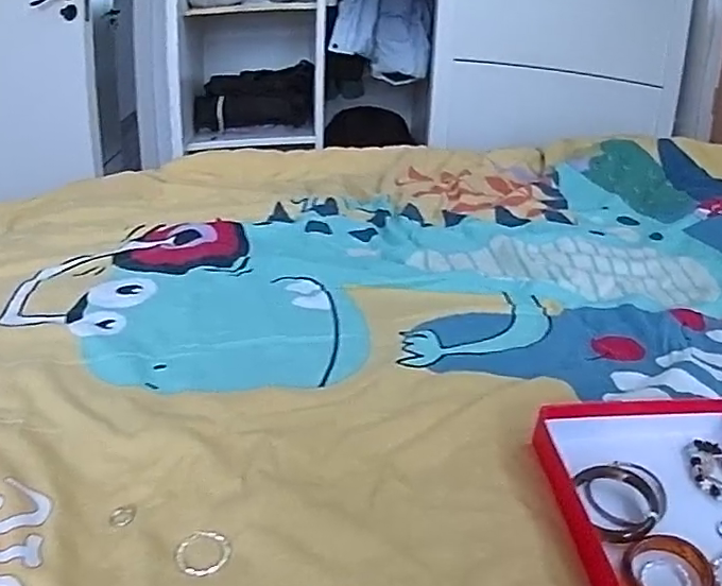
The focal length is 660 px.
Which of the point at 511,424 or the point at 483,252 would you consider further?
the point at 483,252

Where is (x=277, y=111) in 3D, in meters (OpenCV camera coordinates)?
(-0.232, -0.515, 1.778)

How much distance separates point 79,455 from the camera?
51.3 centimetres

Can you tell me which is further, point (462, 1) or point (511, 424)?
point (462, 1)

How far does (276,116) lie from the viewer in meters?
1.79

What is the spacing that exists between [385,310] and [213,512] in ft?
1.14

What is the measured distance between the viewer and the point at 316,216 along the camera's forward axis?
994 millimetres

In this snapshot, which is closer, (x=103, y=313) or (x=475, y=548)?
(x=475, y=548)

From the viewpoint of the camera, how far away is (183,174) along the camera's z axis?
48.55 inches

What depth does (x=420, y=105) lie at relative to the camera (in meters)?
1.84

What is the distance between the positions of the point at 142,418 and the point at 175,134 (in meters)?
1.24

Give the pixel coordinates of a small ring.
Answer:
(121,517)

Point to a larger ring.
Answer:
(205, 554)

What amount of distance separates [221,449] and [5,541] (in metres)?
0.20

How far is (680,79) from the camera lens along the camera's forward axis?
1717 millimetres

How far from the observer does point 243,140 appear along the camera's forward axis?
5.798ft

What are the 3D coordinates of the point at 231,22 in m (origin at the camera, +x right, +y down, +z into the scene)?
(-0.406, -0.875, 1.929)

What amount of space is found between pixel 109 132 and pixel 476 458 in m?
1.80

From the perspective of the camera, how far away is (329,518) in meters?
0.46

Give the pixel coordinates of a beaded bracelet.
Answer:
(721, 464)
